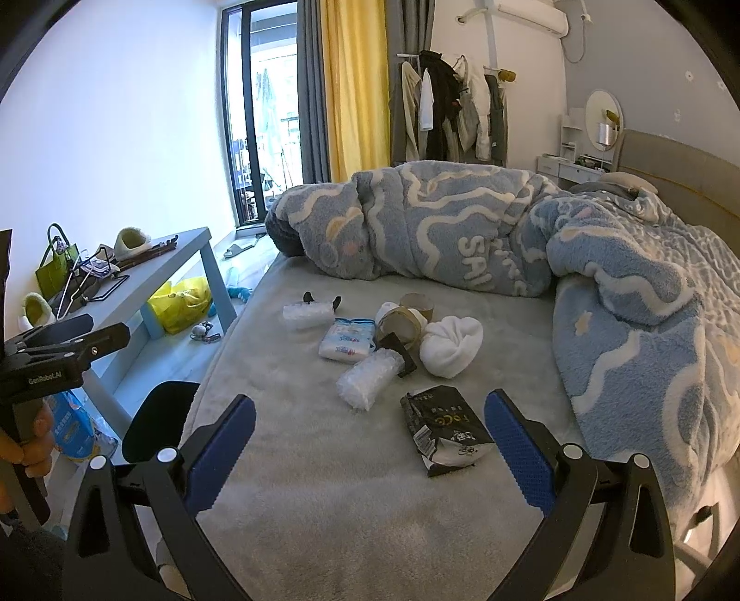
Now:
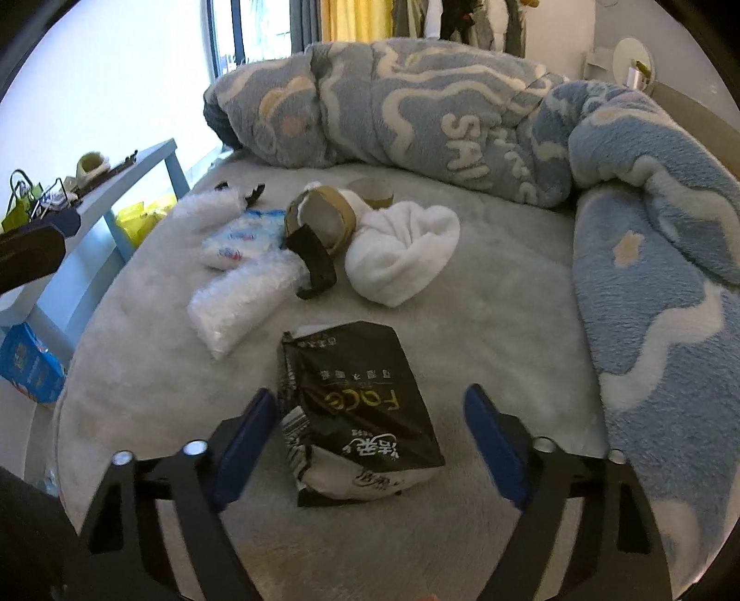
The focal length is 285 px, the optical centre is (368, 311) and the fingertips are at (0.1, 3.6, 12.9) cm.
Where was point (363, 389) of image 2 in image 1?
[452, 414]
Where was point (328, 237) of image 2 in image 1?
[406, 339]
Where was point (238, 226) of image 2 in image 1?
[341, 331]
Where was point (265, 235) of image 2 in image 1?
[364, 338]
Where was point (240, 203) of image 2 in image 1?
[333, 312]
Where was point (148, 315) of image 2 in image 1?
[286, 390]
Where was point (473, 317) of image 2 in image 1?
[494, 379]
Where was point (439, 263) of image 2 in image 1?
[474, 351]
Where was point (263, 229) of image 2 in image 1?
[361, 334]
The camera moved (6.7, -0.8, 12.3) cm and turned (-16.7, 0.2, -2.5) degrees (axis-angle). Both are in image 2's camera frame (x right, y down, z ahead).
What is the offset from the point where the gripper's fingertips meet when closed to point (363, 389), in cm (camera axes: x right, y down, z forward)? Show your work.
In image 1: (452, 414)
Lens distortion: too large to triangulate
Depth by eye ≈ 10.8 cm
Right of the camera = (x - centre x) × depth / focal length = (363 - 368) × 10.8 / 285 = -0.2 cm
Down from the camera = (y - centre y) × depth / focal length = (389 - 311) × 10.8 / 285 = 3.0 cm
Offset = (right, down, depth) - fingertips = (-0.2, 3.0, 10.8) - (0.1, 3.6, 12.9) = (-0.3, -0.6, -2.1) cm
If I closed now, would that point be between the fingertips? maybe
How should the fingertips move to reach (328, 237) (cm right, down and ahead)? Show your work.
In image 1: (406, 339)
Lens distortion: small
With the camera's turn undone = (406, 339) rotated by (16.7, -0.2, 2.5) degrees = (406, 257)
Shift in x = 406 - 328 = 78 px
Pixels from centre = 406 - 368 = 38 px
Depth = (focal length × move right - pixels from centre × move ahead) / shift = (285 × 6.7 - 38 × 12.3) / 78 = (1909.5 - 467.4) / 78 = 1442.1 / 78 = 18.5 cm
Right of the camera ≈ -2.7 cm
Down from the camera ≈ -5.0 cm
Offset = (right, down, depth) - fingertips = (-2.7, -5.0, 18.5) - (0.1, 3.6, 12.9) = (-2.8, -8.6, 5.6) cm
If I closed now, would that point be between the fingertips? no
